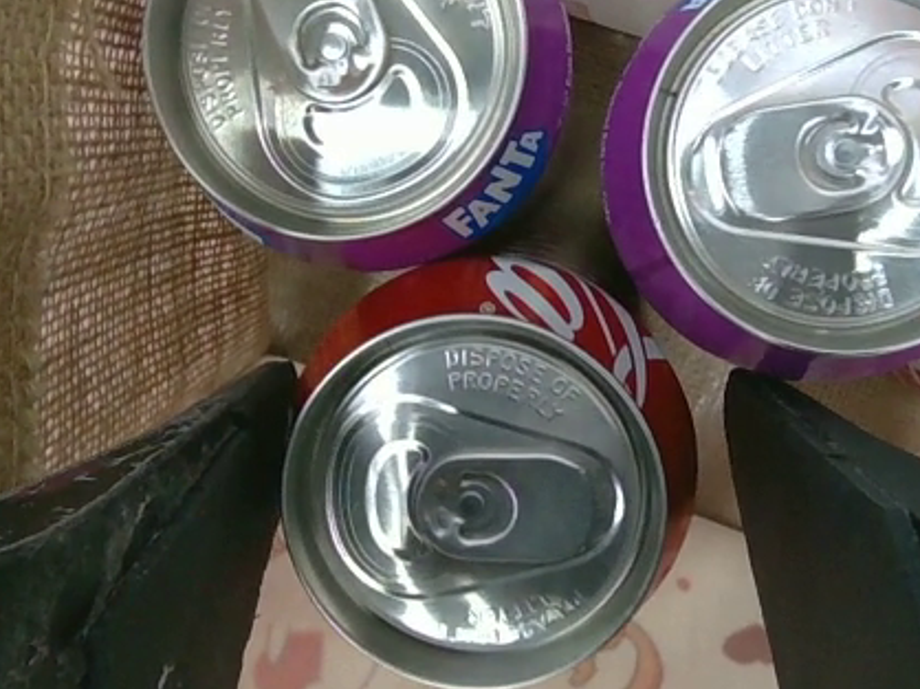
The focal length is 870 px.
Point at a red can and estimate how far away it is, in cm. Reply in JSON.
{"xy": [487, 496], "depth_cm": 10.5}
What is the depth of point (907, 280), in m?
0.11
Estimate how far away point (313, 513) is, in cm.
10.9
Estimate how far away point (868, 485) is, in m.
0.09
